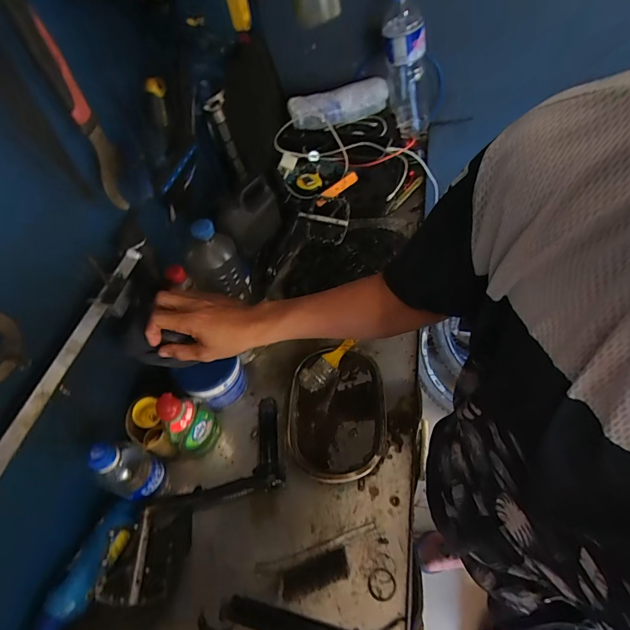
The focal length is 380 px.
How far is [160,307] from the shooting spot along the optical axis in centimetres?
48.0

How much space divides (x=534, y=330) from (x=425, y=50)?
83.4 centimetres

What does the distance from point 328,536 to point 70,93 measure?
63.2 centimetres

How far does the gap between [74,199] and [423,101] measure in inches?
33.15

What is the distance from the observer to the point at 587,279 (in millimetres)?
217

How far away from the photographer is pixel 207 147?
663mm

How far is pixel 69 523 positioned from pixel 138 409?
0.155 m

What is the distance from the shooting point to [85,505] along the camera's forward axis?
1.638 ft

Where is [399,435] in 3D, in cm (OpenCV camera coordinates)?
(12.9, 18.5, 58.3)

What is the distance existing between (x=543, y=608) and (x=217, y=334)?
48.0 cm

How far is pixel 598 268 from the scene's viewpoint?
0.693 ft

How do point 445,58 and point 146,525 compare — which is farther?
point 445,58

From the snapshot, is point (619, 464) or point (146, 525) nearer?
point (619, 464)

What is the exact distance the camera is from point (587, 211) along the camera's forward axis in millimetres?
217

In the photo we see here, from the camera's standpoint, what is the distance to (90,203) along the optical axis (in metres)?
0.479

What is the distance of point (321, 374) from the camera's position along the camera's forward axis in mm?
642

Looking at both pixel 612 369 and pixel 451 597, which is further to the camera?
pixel 451 597

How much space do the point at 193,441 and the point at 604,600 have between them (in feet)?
1.586

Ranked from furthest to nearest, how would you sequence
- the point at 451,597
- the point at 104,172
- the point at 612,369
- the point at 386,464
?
1. the point at 451,597
2. the point at 386,464
3. the point at 104,172
4. the point at 612,369

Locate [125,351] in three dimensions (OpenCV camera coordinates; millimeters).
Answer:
(-253, 48, 510)

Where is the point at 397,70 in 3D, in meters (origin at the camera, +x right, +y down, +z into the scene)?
(0.188, -0.555, 0.869)

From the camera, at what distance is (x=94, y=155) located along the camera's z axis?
0.473 m

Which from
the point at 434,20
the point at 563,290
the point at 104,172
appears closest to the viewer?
the point at 563,290
